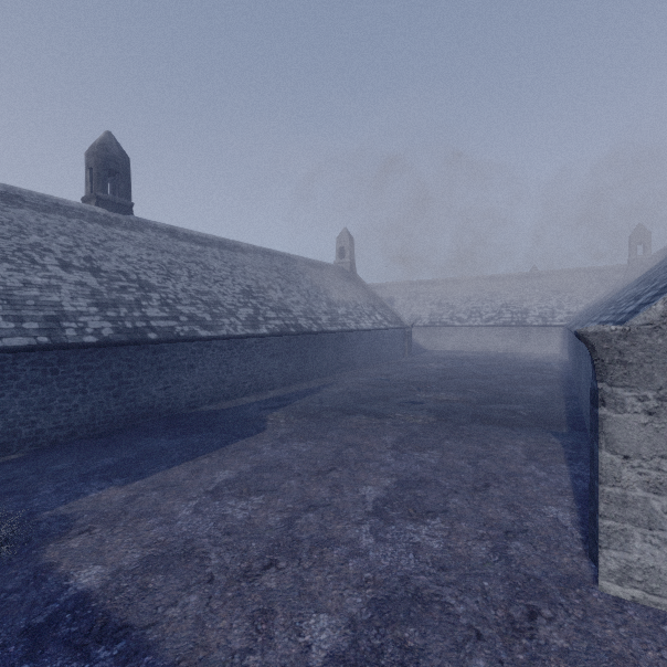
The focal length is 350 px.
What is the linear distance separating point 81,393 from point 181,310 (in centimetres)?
502

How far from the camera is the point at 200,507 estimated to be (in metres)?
6.63

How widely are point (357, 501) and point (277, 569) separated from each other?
2189 mm

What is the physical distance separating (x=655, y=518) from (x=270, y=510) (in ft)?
18.2

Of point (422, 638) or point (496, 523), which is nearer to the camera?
point (422, 638)

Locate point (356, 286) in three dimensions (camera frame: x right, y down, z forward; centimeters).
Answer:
(217, -447, 3363)

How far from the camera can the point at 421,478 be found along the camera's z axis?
7731mm

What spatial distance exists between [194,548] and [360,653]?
2.96 metres

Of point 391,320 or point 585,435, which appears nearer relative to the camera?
point 585,435

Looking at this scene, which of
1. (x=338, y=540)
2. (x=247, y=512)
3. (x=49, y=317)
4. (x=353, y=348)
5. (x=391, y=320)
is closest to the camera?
(x=338, y=540)

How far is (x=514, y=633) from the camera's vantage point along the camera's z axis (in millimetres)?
3923

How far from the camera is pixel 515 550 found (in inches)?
209

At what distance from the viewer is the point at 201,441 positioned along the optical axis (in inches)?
407

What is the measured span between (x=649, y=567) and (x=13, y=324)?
46.3 ft

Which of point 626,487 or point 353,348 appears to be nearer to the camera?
point 626,487

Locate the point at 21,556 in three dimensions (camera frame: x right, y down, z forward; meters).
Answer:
(-4.64, 3.31, 5.30)

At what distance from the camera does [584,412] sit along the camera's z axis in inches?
471

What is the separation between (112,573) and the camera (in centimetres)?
491

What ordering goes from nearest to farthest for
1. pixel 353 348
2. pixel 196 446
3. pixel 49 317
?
pixel 196 446, pixel 49 317, pixel 353 348

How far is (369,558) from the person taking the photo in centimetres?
517

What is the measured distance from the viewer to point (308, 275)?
2800cm

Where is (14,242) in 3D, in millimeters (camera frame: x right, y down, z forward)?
(-11025, -3154, 12156)

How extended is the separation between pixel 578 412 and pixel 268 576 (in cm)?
1282
